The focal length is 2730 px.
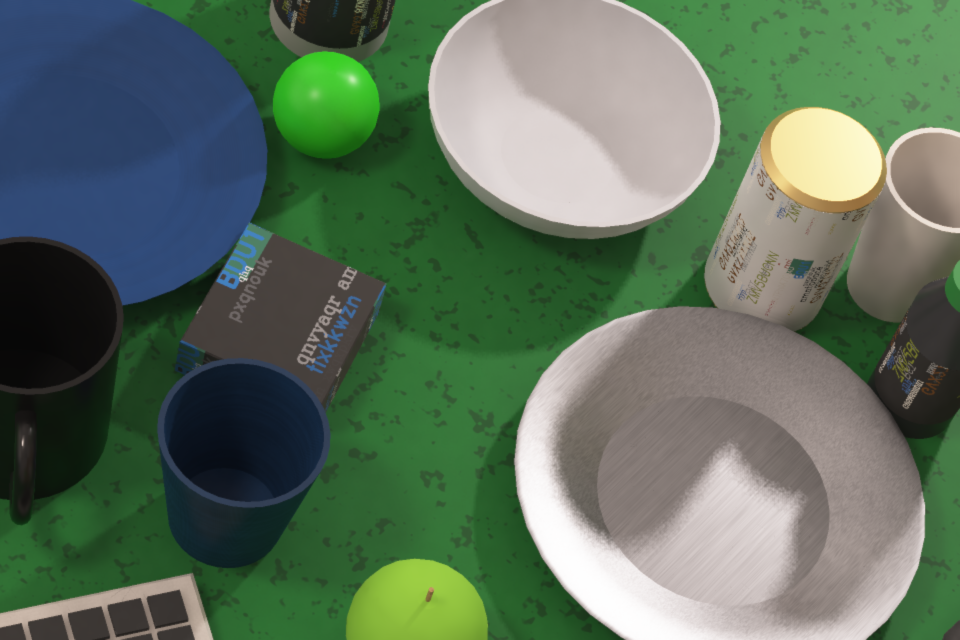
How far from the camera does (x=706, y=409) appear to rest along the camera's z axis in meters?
1.420

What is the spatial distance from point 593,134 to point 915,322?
227 mm

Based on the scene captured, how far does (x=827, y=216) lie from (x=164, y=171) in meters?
0.350

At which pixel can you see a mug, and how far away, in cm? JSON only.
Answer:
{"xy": [49, 349], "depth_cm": 136.2}

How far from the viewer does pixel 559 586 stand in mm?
1351

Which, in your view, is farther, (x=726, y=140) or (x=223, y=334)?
(x=726, y=140)

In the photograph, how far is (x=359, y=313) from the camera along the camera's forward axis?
4.539 ft

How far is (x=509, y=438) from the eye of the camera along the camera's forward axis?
54.85 inches

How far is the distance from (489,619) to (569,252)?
9.01 inches

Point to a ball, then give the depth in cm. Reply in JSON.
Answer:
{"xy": [326, 105], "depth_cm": 142.5}

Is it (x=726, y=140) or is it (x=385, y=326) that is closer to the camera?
(x=385, y=326)

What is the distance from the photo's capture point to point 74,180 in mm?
1426

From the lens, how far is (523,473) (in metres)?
1.360

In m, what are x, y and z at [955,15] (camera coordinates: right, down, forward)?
(0.281, -0.180, 1.612)

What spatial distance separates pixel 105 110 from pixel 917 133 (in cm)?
42.9

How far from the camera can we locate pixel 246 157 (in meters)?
1.436

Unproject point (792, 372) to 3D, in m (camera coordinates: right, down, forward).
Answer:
(0.164, 0.028, 1.431)

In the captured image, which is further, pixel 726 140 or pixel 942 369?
pixel 726 140

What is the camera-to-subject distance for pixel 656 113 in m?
1.506
